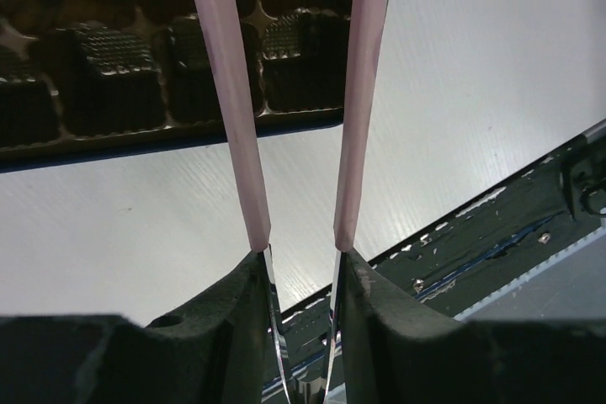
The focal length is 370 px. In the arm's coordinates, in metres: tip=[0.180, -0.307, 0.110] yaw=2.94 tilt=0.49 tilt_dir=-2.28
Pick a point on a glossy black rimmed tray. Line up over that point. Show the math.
Glossy black rimmed tray: at (58, 58)
Where the gripper would land: (266, 165)
Gap right in the image ≈ -0.084 m
Gap up in the image ≈ 0.072 m
Image right, in the arm's axes = (cos(yaw), sin(yaw)) = (cos(2.94), sin(2.94)) = (-0.980, 0.200)
Image up, in the arm's axes = (-sin(yaw), cos(yaw)) = (-0.200, -0.980)
Move = gap right × image right + gap up × image up = -0.084 × (-0.980, 0.200) + 0.072 × (-0.200, -0.980) = (0.068, -0.087) m
Target = tip + move = (0.180, -0.307) + (0.068, -0.087) = (0.248, -0.394) m
Distance to move = √(0.068² + (-0.087)²) = 0.110 m
Already lined up (within 0.02 m)? 0.110 ≥ 0.02, so no
